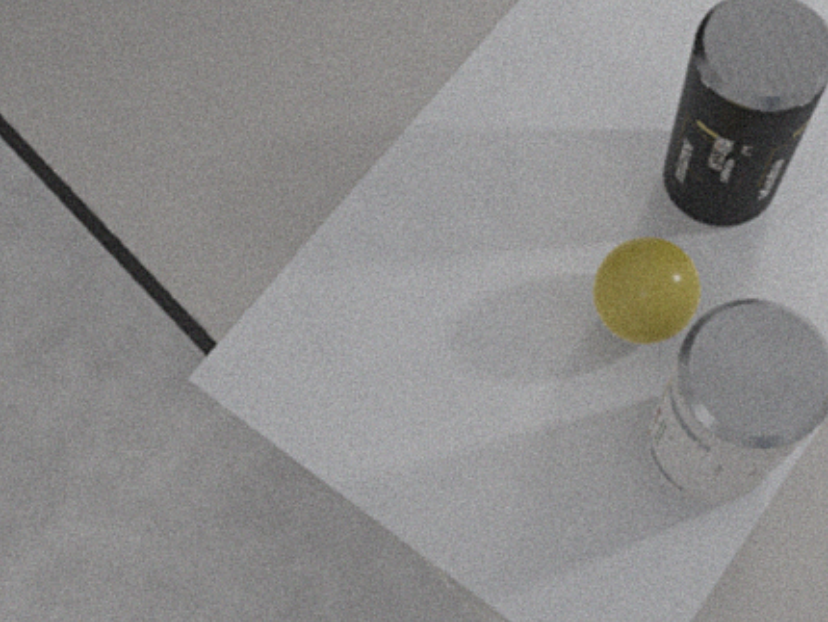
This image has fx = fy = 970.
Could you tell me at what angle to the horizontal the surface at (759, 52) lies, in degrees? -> 0
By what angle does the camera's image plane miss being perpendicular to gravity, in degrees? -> 24
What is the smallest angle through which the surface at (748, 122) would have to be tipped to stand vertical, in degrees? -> 0
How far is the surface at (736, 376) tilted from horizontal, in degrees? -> 0
